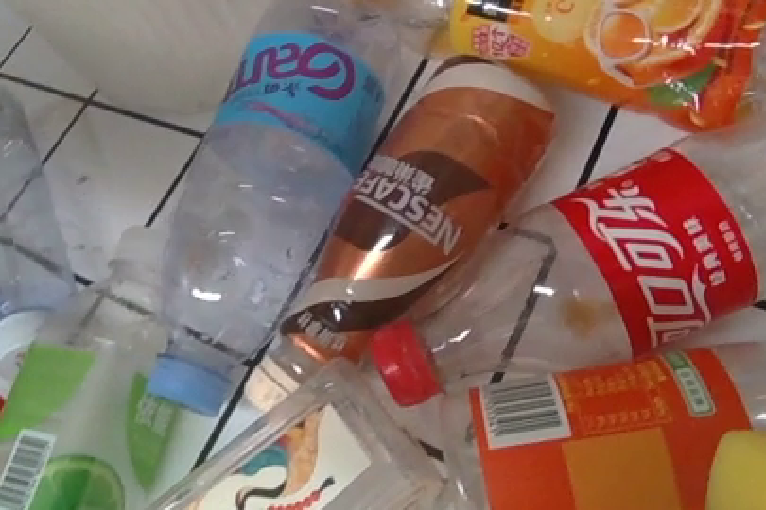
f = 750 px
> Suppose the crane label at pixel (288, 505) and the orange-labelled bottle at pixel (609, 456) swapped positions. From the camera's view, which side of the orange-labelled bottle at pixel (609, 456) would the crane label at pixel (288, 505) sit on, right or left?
right
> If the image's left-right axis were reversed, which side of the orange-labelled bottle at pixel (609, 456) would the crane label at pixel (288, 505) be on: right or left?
right
